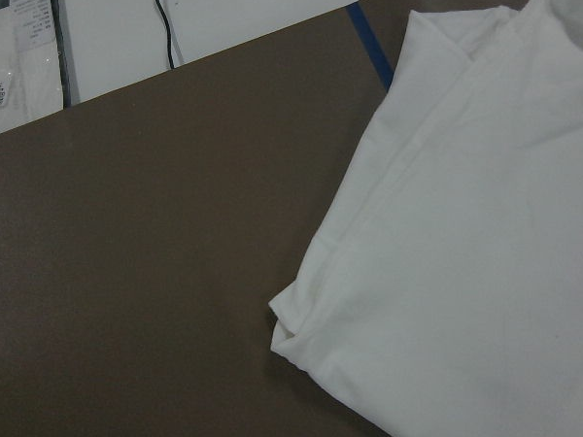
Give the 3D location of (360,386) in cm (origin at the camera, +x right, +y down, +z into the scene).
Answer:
(4.0, 9.7, 26.1)

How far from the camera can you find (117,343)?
0.286 metres

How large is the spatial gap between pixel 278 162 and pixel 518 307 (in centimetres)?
17.5

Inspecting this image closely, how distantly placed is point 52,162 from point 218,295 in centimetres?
16.4

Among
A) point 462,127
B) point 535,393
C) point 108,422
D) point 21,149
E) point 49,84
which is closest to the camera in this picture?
point 535,393

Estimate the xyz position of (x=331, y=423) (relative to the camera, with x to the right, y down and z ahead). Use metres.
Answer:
(0.023, 0.117, 0.257)

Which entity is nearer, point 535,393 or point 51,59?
point 535,393

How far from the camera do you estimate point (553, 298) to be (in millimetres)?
262

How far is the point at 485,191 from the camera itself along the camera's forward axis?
286mm

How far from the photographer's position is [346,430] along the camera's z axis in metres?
0.255

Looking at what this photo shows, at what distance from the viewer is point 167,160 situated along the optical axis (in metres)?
0.322

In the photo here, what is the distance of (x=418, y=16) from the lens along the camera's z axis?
0.330 m

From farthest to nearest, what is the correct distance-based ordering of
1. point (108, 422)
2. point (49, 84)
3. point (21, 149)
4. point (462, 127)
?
1. point (49, 84)
2. point (21, 149)
3. point (462, 127)
4. point (108, 422)

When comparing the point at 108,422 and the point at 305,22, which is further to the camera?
the point at 305,22

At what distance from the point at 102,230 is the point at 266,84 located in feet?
0.510

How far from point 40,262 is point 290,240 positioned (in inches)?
6.80

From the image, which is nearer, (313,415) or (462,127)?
(313,415)

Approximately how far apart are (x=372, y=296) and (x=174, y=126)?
0.185 metres

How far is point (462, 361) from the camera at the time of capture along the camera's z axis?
0.258 metres

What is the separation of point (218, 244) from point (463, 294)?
0.514ft

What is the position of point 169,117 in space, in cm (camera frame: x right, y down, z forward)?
(-9.0, -7.5, 33.3)

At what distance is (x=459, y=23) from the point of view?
325mm

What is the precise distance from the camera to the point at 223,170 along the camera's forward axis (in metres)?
0.314
